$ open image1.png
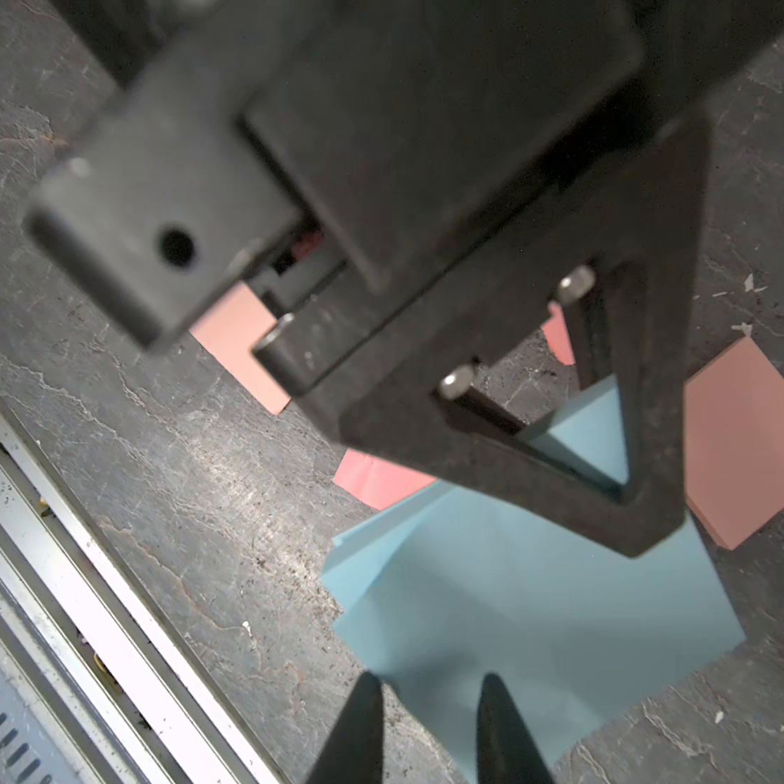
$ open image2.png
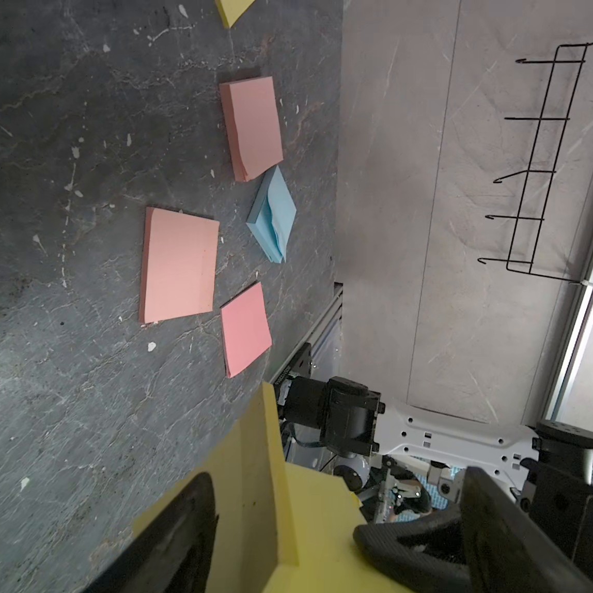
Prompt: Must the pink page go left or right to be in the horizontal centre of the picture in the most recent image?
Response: right

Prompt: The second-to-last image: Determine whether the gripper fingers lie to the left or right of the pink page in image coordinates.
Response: left

